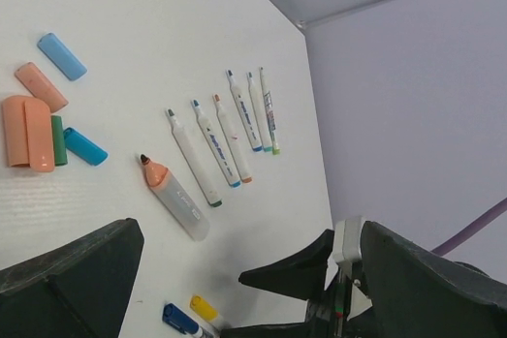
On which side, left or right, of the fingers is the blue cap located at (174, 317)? Left.
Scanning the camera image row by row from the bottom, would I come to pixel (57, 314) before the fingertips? Yes.
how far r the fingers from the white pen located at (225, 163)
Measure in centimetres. 27.5 centimeters.
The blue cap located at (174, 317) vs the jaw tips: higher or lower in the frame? Lower.
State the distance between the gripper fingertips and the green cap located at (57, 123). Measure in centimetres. 15.3 centimeters.
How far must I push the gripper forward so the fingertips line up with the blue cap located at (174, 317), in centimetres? 2.8 centimeters.
